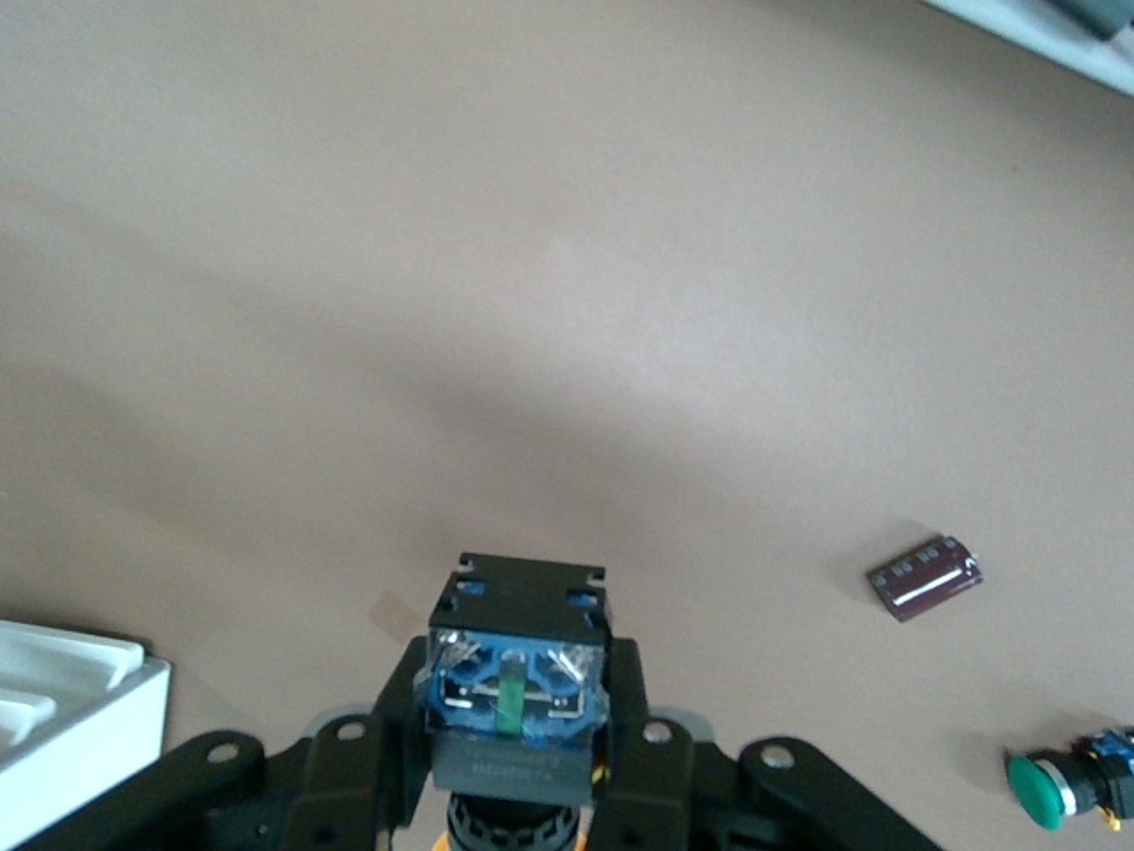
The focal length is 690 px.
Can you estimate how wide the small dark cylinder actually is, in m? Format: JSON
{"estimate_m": 0.033}
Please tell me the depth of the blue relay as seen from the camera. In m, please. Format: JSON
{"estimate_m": 0.137}
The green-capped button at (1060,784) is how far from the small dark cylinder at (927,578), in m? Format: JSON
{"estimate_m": 0.141}
